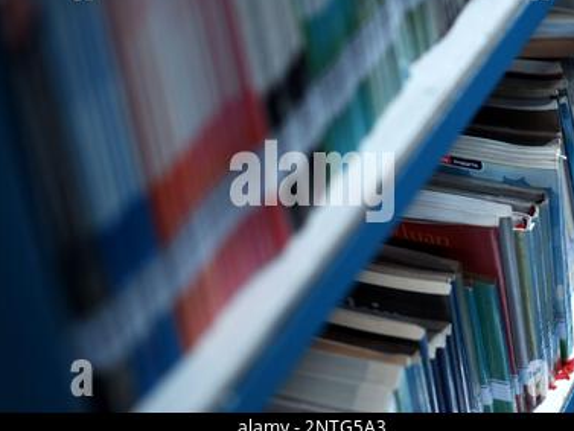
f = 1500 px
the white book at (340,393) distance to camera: 160.2cm
